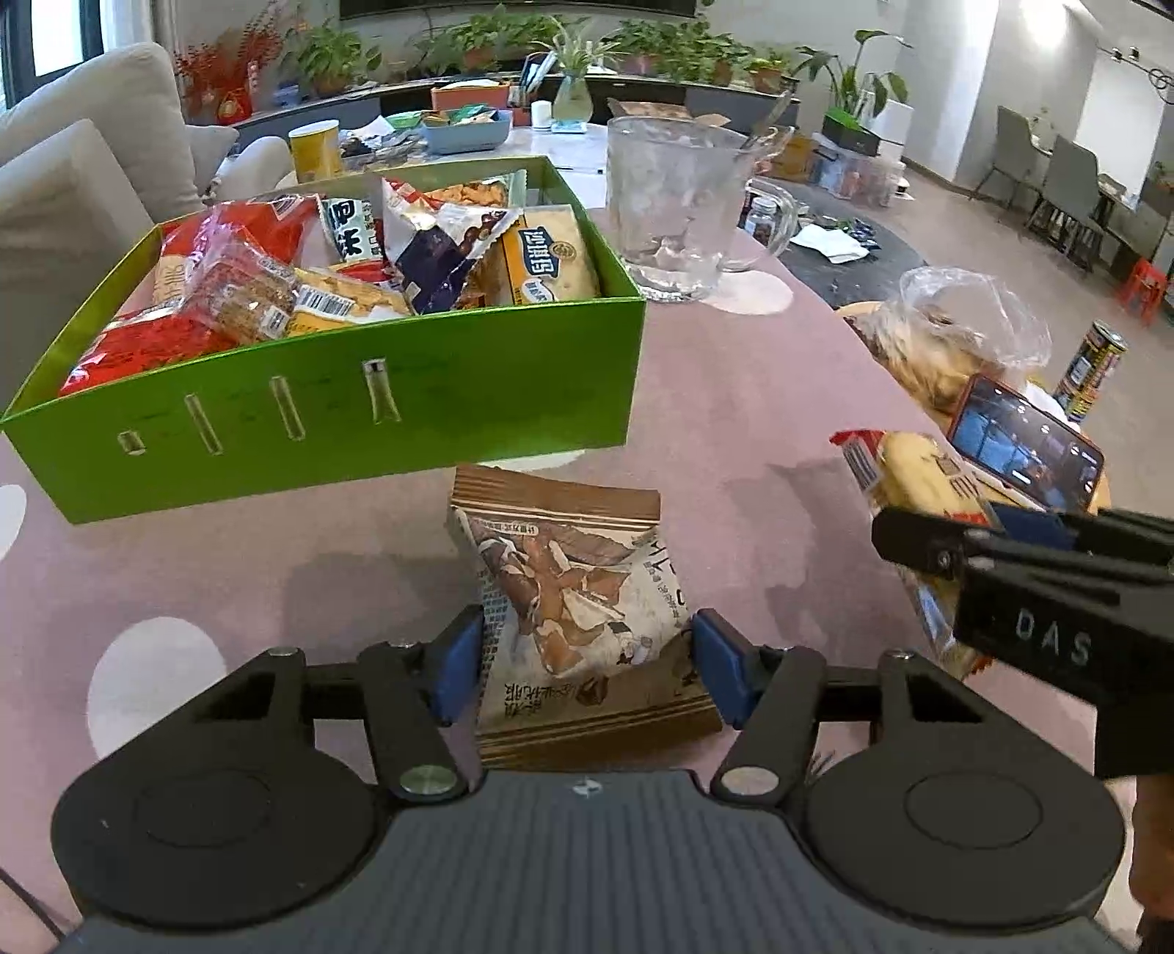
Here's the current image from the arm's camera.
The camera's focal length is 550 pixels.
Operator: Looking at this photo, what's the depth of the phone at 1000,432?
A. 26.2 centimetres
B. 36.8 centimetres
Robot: B
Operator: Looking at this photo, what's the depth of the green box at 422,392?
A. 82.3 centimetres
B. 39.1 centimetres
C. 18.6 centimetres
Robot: C
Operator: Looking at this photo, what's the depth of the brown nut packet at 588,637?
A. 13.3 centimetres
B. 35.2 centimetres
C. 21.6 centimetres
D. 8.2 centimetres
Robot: A
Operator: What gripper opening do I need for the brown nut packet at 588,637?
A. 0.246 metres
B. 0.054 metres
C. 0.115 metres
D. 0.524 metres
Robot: B
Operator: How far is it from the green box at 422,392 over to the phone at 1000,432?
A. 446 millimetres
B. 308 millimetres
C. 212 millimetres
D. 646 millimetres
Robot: A
